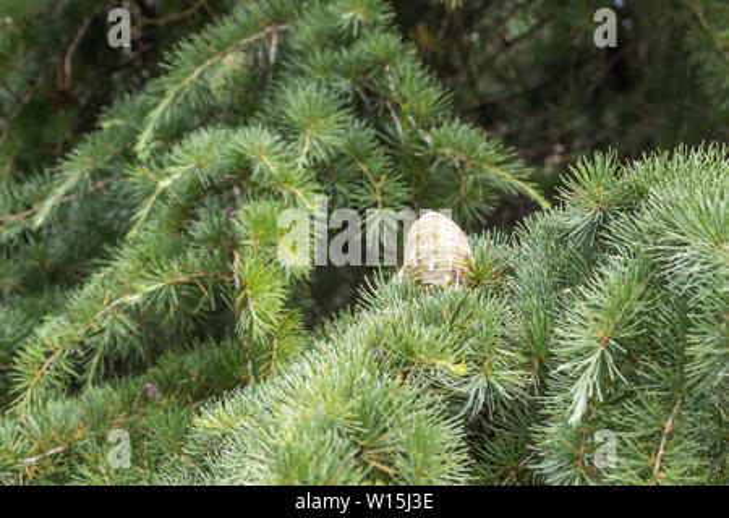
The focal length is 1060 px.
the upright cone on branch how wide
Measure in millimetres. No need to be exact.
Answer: 61
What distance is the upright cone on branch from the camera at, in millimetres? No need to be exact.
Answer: 917
